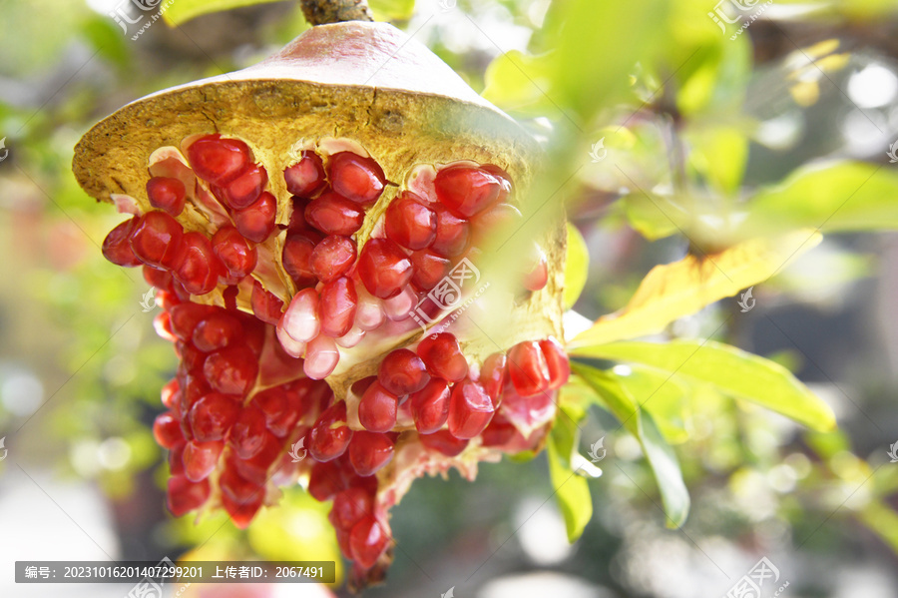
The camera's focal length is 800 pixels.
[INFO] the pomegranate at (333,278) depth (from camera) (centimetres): 12.8
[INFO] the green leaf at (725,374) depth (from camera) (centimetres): 16.7
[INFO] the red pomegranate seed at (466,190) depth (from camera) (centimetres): 12.5
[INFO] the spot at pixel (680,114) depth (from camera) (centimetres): 19.1
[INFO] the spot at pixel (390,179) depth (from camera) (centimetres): 13.1
